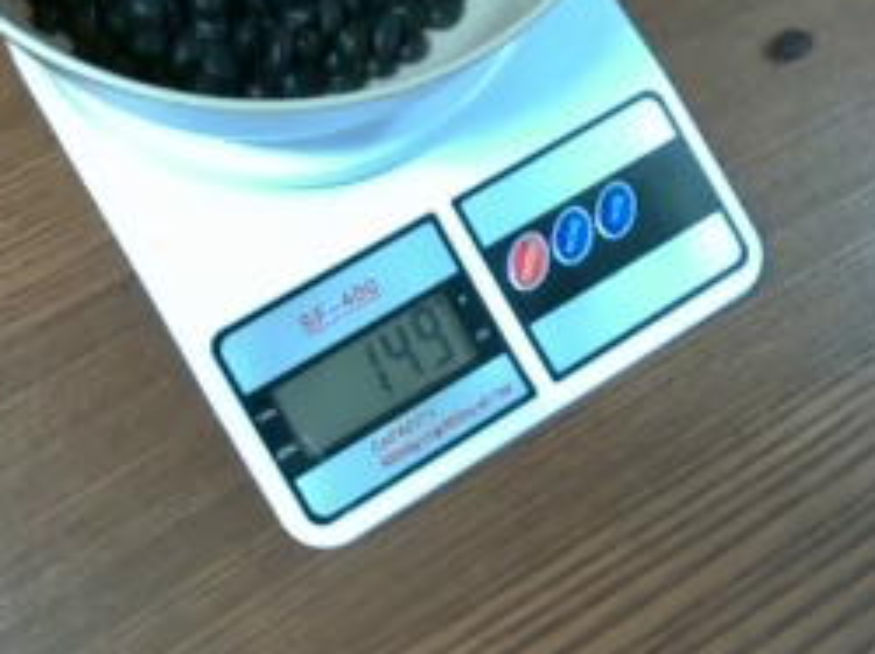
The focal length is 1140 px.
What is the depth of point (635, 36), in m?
0.317
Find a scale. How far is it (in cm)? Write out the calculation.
Pixel: (411, 278)
Edge pixels: (159, 309), (636, 35)
Apparent size = sqrt((636 - 159)^2 + (309 - 35)^2) = 550 px
Physical size: about 15.0 cm
Depth = focal length * physical size / apparent size = 1140 * 15.0 / 550 = 31.1 cm
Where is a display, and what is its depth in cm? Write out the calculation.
Pixel: (411, 354)
Edge pixels: (293, 425), (460, 323)
Apparent size = sqrt((460 - 293)^2 + (425 - 323)^2) = 196 px
Physical size: about 5.1 cm
Depth = focal length * physical size / apparent size = 1140 * 5.1 / 196 = 29.7 cm
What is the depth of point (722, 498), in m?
0.317
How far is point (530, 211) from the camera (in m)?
0.304
